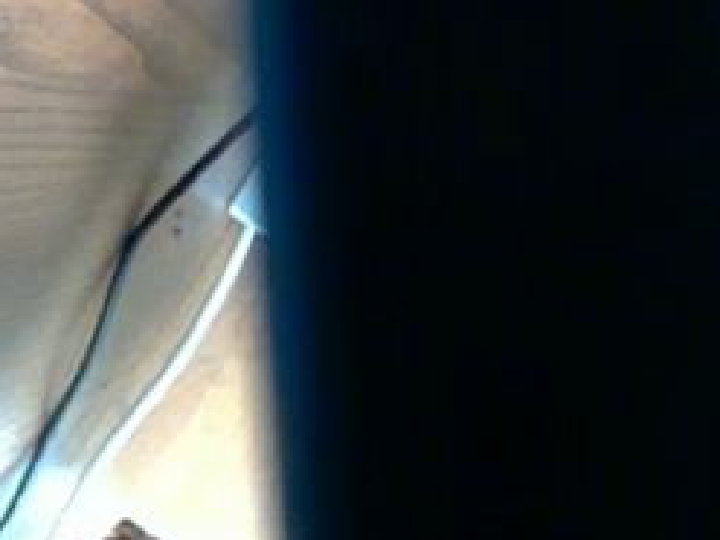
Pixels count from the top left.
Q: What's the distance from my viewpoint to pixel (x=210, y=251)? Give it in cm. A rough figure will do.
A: ~55 centimeters.
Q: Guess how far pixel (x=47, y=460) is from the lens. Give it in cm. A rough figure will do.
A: ~51 centimeters.
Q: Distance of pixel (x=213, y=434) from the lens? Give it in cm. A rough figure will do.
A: ~101 centimeters.
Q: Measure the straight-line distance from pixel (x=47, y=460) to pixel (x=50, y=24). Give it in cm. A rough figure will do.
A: ~34 centimeters.
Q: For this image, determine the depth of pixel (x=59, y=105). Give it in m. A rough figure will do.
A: ~0.25 meters.
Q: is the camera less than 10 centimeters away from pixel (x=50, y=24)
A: No.
